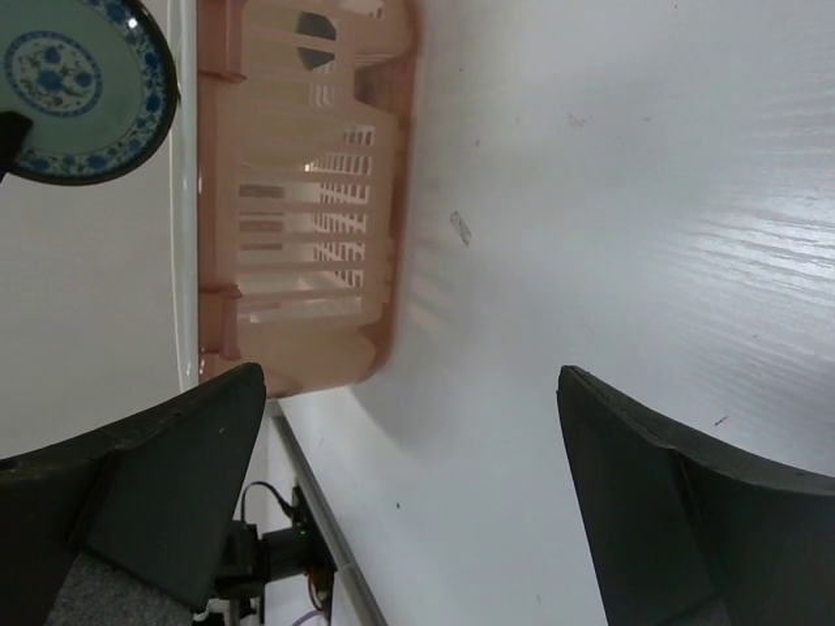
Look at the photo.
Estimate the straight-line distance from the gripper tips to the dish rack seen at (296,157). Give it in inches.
Measured at the fingertips, my distance to the dish rack seen at (296,157) is 10.1 inches.
